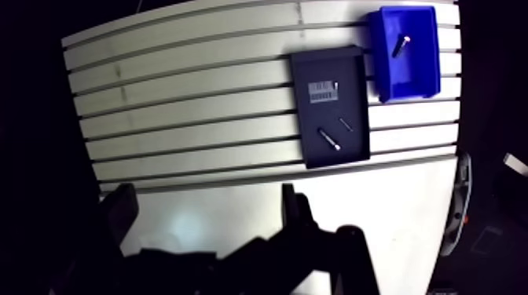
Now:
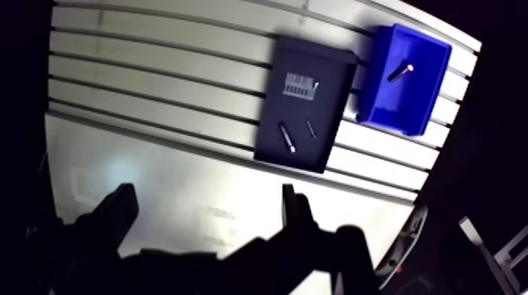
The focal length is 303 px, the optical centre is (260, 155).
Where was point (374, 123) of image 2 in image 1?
[396, 98]
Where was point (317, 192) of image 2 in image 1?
[370, 177]
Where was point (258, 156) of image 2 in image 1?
[310, 165]
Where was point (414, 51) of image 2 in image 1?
[404, 23]
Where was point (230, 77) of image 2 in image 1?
[260, 105]
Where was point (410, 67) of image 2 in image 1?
[407, 38]
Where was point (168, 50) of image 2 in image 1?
[197, 101]
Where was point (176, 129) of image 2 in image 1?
[228, 168]
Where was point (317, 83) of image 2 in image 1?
[336, 83]
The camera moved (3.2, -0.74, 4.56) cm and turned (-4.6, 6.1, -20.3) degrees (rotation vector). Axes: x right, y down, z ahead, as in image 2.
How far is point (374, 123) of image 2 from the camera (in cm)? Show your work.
Match in image 1: (396, 98)
Lens distortion: too large to triangulate
Depth ~ 45.9 cm
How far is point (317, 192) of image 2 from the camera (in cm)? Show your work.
Match in image 1: (370, 177)
Lens distortion: small
Corrected for the turn = (370, 177) rotated by (4.6, -6.1, 20.3) degrees = (325, 183)
Shift in y = 183 - 192 = -9 px, too small to triangulate
Depth ~ 54.9 cm
